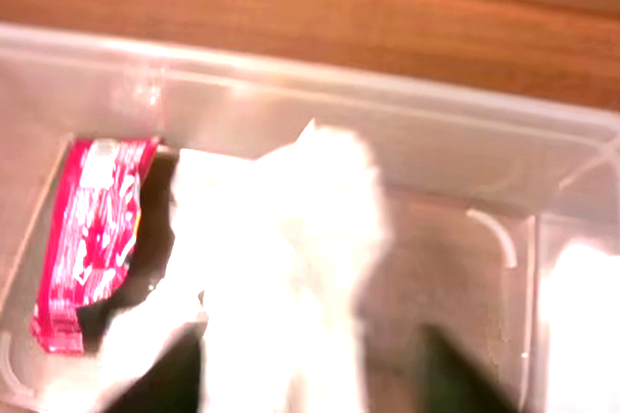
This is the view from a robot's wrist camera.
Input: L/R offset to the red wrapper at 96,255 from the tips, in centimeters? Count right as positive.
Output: -11.3
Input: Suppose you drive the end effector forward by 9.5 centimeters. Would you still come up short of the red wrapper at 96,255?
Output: yes
